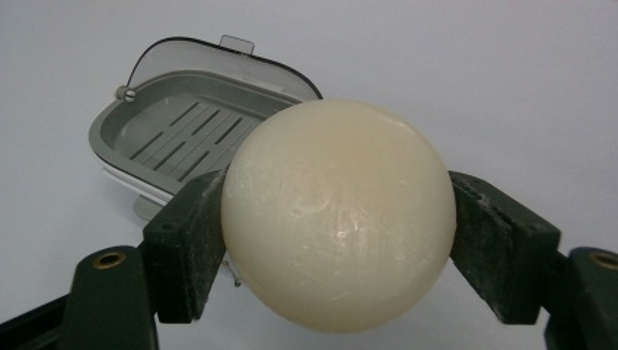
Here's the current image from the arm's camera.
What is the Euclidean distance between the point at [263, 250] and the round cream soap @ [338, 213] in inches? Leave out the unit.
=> 0.8
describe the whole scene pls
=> Two dark gripper jaws hold a round, waxy cream-coloured object in the middle of the view. Behind it, partly hidden, is a grey dish with slots in its base and a clear lid tipped open. The background is a plain pale surface.
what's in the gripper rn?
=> A round cream-coloured ball, possibly soap
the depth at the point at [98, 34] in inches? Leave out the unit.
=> 11.7
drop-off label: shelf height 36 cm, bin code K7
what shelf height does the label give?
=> 36 cm
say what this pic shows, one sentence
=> A gripper with two dark jaws holds a smooth round cream object in front of a grey slotted dish with a clear lid.
